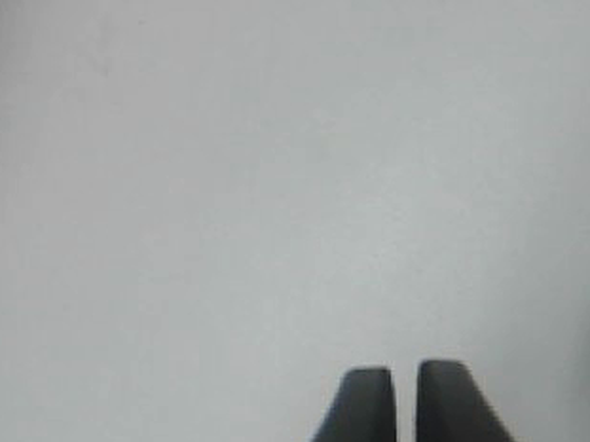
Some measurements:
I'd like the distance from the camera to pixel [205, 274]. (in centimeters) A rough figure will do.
Pixel [205, 274] sits about 22 centimeters away.
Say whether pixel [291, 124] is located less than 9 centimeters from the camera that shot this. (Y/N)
N
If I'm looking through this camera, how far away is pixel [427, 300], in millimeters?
It's 202 millimeters away.
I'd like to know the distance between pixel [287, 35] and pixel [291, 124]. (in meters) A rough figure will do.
About 0.02 meters apart.
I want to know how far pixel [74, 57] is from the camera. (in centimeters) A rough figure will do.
The depth is 24 centimeters.
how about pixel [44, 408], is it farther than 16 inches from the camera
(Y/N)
N
